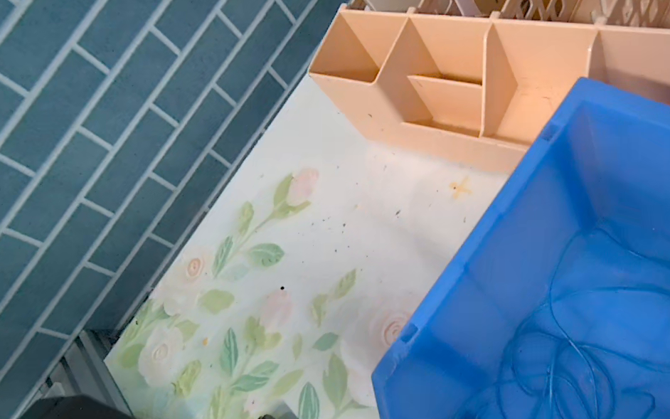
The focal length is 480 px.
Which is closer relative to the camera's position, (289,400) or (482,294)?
(482,294)

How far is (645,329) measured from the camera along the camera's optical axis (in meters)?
0.280

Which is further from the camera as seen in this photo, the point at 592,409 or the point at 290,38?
the point at 290,38

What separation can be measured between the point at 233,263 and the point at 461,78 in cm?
30.2

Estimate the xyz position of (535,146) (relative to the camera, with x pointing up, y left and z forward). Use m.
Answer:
(0.034, -0.115, 0.268)

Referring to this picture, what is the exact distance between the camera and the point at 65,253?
623 mm

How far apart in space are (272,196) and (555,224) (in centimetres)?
34.2

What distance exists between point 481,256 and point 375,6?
10.23 inches

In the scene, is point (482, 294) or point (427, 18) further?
point (427, 18)

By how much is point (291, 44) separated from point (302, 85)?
0.084 m

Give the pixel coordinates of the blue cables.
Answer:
(588, 380)

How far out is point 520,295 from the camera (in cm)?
30.8

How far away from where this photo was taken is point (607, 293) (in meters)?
0.305

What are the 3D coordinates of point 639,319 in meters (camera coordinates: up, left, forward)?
(-0.067, -0.207, 0.285)

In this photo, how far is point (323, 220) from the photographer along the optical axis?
0.507 m

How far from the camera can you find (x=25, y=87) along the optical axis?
557 millimetres

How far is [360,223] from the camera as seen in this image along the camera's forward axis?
47.5 centimetres

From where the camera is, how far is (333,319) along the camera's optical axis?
1.449 feet
